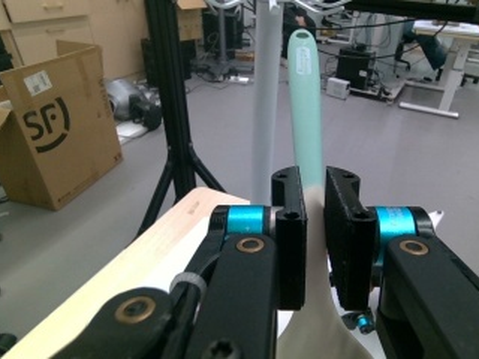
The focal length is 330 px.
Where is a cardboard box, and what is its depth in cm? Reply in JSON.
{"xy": [48, 139], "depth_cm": 143.4}
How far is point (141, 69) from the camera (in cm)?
312.6
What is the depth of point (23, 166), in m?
1.434
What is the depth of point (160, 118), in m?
2.309
